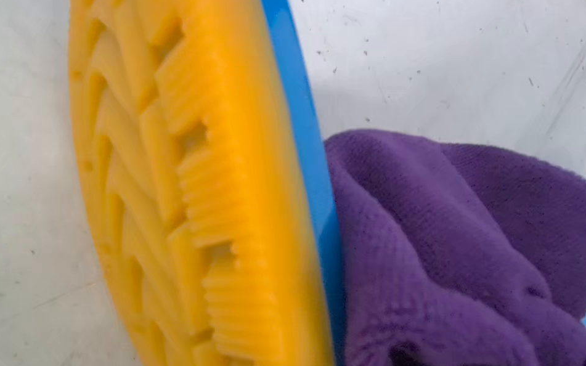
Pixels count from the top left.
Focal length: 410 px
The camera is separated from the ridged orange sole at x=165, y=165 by 6.8 cm.
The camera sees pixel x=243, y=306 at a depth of 5.9 cm.
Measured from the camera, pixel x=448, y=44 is 21.9 cm away.
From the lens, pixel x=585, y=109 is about 27.9 cm away.
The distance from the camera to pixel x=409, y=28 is 20.6 cm.
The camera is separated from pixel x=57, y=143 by 11.9 cm.
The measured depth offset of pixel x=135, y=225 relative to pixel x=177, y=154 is 2.3 cm.
